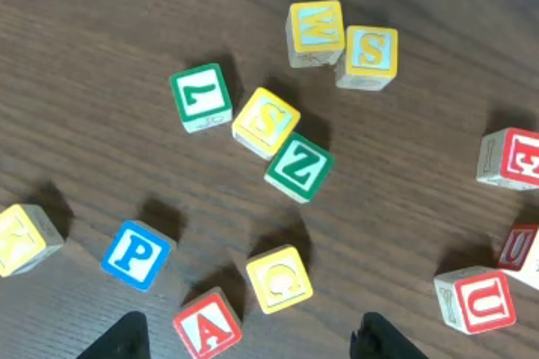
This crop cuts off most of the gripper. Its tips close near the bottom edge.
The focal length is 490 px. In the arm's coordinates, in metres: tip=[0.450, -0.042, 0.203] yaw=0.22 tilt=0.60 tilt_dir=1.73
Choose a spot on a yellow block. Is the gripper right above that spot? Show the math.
Yellow block: at (277, 270)
Going straight down, the gripper lands at: (231, 270)
Gap right in the picture: about 0.025 m
Gap up in the picture: about 0.002 m
Picture right, in the arm's axes = (cos(yaw), sin(yaw)) = (cos(0.22), sin(0.22)) = (0.976, 0.218)
Picture up, in the arm's axes = (-sin(yaw), cos(yaw)) = (-0.218, 0.976)
Move = gap right * picture right + gap up * picture up = 0.025 * (0.976, 0.218) + 0.002 * (-0.218, 0.976) = (0.024, 0.007) m
New position = tip + move = (0.450, -0.042) + (0.024, 0.007) = (0.474, -0.035) m
Length of the move = sqrt(0.024^2 + 0.007^2) = 0.025 m
Lined up (within 0.02 m)? 0.025 >= 0.02, so no
